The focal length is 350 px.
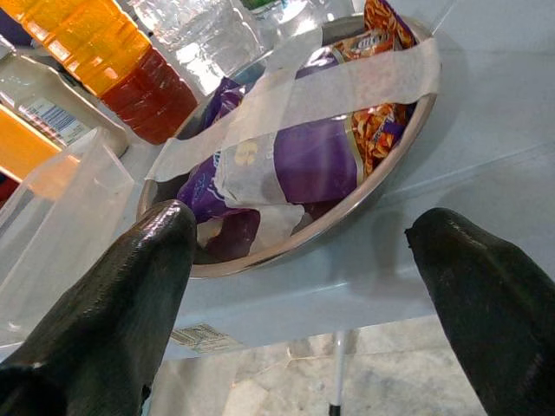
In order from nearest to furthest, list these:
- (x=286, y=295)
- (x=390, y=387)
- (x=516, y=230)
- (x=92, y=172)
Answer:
(x=516, y=230)
(x=286, y=295)
(x=92, y=172)
(x=390, y=387)

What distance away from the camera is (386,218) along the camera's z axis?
14.3 cm

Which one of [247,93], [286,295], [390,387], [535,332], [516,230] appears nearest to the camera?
[535,332]

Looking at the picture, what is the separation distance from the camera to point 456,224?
84 mm

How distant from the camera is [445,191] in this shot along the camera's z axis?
0.446 ft

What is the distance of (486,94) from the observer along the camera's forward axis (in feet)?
0.509

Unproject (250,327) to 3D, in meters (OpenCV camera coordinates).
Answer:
(-0.013, 0.059, 0.169)

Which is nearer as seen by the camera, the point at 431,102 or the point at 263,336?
the point at 431,102

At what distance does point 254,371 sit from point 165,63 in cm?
90.4

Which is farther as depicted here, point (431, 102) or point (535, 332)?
point (431, 102)

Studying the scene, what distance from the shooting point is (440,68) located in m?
0.136

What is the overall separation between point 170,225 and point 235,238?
0.244ft

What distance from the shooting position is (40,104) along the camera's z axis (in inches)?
12.29

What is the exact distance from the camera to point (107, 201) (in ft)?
0.908

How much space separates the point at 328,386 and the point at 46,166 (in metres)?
0.782

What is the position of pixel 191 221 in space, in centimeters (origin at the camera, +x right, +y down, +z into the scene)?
(-2.2, 0.4, 9.1)

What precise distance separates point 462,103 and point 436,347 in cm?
75.1

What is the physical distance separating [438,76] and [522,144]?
40 mm

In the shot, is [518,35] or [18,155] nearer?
[518,35]

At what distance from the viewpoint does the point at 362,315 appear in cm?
14.9

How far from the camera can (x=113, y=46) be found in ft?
0.867

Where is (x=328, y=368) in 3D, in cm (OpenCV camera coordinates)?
(12.5, 40.7, 87.0)

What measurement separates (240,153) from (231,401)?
0.995 m
